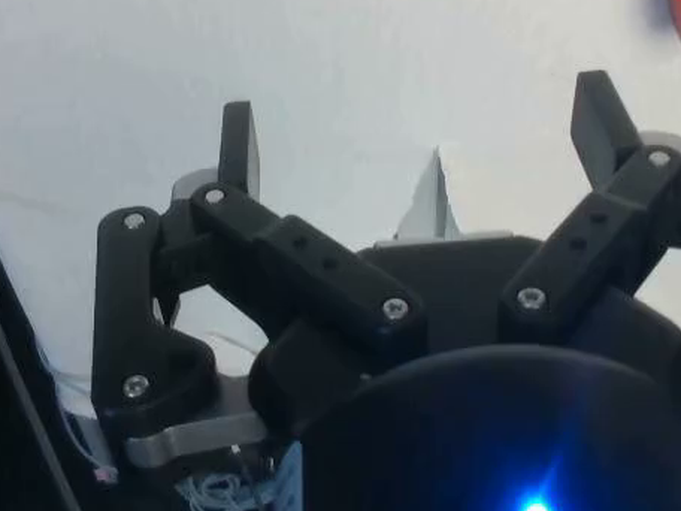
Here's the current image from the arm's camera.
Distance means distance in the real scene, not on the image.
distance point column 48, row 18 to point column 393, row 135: 0.26m
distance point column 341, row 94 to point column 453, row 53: 0.08m
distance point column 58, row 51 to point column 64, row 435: 0.66m
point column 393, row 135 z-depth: 0.68m
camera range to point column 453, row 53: 0.63m
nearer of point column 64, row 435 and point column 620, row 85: point column 620, row 85
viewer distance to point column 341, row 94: 0.65m
